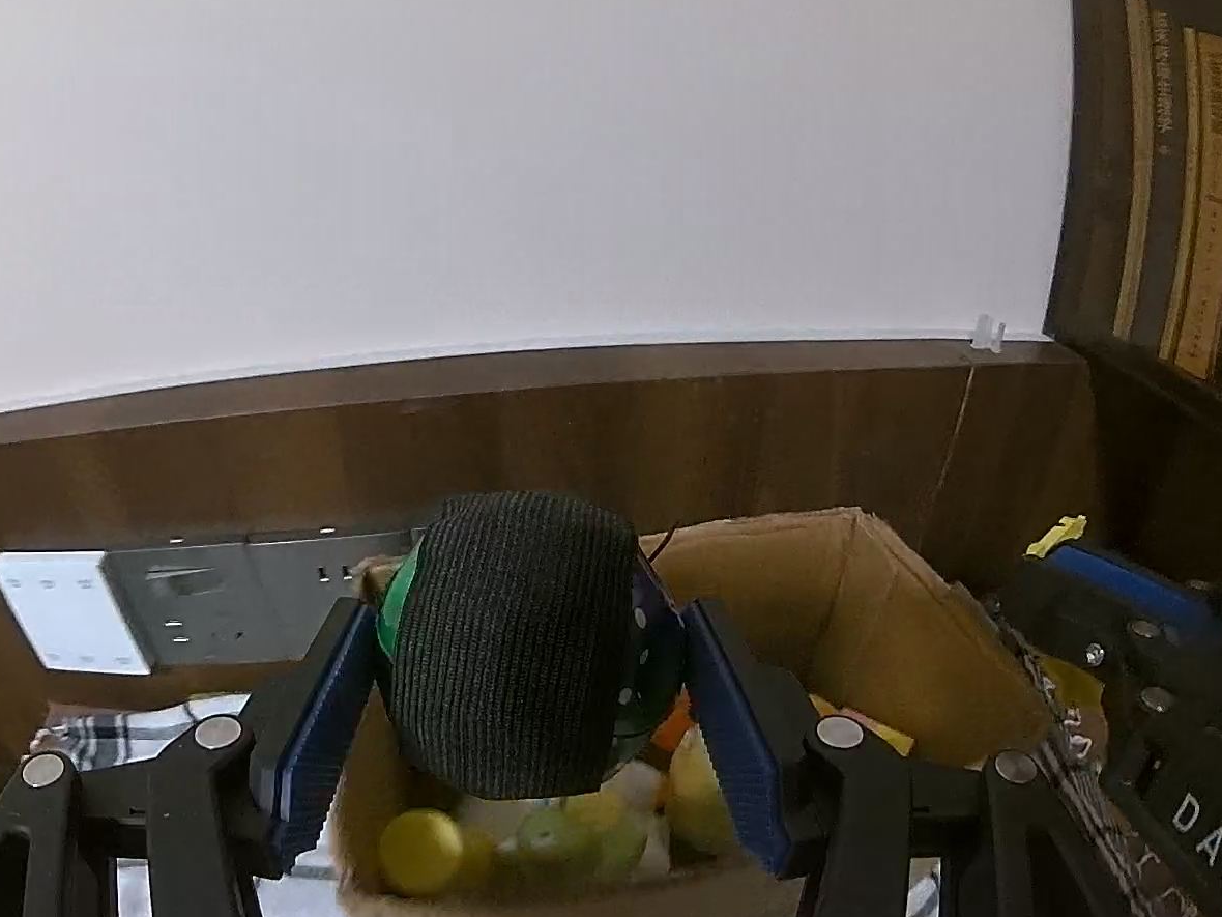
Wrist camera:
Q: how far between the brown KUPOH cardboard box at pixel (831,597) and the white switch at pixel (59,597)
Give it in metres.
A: roughly 0.420 m
